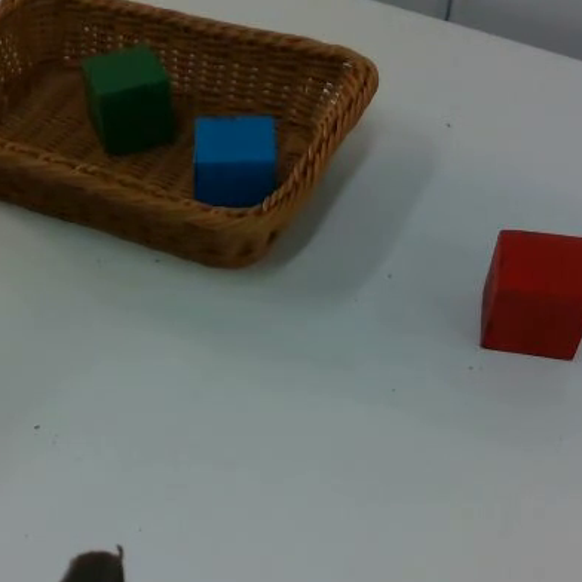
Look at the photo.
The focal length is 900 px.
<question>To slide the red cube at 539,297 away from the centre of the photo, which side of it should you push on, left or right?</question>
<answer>left</answer>
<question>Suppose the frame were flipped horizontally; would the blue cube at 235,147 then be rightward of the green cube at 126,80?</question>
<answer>no</answer>
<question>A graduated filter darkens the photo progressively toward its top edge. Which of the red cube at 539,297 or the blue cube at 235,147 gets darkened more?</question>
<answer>the blue cube</answer>
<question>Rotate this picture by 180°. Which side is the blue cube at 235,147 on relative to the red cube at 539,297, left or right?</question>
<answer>right</answer>
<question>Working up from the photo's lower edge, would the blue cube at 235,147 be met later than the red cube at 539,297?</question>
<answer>yes</answer>
